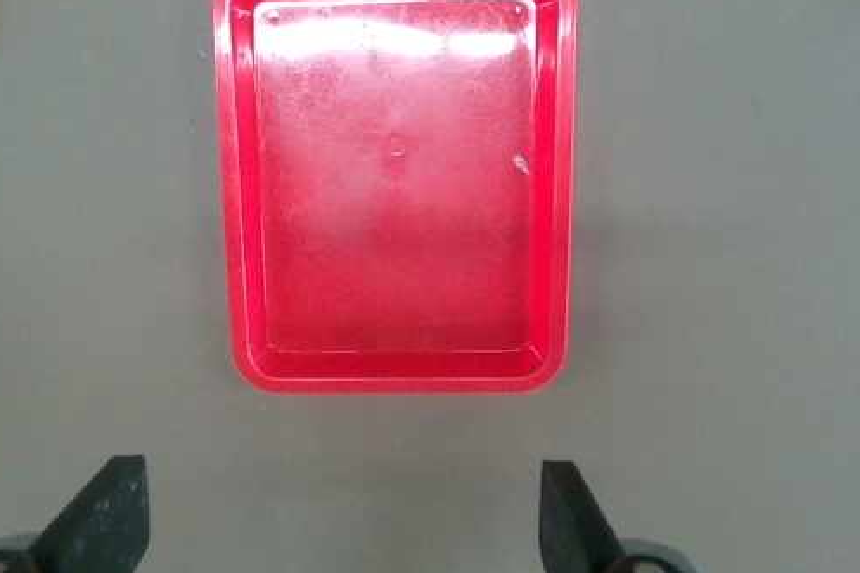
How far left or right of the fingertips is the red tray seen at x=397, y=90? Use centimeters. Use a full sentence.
The left/right gap between the gripper fingers and the red tray seen at x=397, y=90 measures 1.6 centimeters right.
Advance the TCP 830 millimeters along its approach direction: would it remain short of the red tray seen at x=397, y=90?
no
